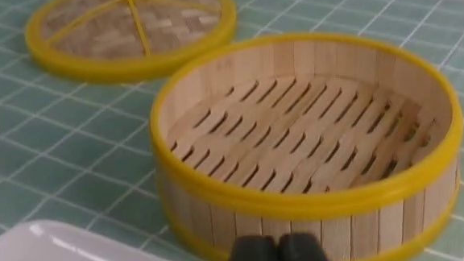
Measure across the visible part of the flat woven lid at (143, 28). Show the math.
Real span ~ 22.4 cm
Edge pixels: (26, 42), (237, 18)
Span in the image = sqrt((237 - 26)**2 + (42 - 18)**2) = 212 px
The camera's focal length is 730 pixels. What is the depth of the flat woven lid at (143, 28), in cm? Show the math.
Depth = focal length * real span / span in the image = 730 * 22.4 / 212 = 77.1 cm
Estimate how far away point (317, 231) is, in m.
0.45
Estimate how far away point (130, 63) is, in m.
0.71
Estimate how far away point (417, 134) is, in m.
0.55
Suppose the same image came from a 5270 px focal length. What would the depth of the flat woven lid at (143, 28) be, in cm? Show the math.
Depth = focal length * real span / span in the image = 5270 * 22.4 / 212 = 556.8 cm
